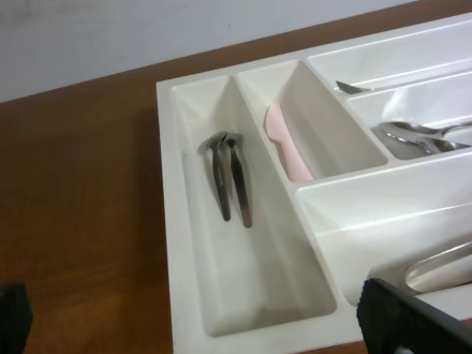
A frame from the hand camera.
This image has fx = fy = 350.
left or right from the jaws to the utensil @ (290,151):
right
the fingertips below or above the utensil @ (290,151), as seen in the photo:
below
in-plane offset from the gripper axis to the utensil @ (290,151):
right by 0.093 m, down by 0.060 m
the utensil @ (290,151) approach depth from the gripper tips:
0.254 m
